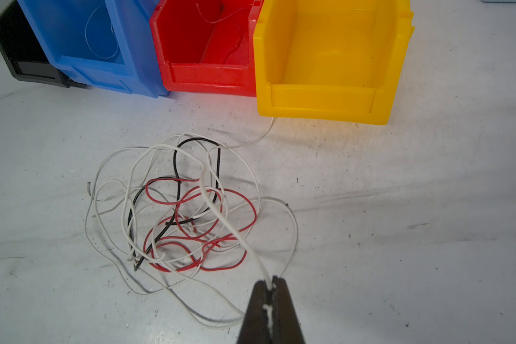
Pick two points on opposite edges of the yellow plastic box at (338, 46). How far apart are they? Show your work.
Physical size ≈ 12.1 cm
Edges: (253, 46), (407, 46)
Size in pixels = 407 - 253 = 154 px
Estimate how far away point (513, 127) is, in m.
0.196
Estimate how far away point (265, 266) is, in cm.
19.6
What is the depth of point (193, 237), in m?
0.218
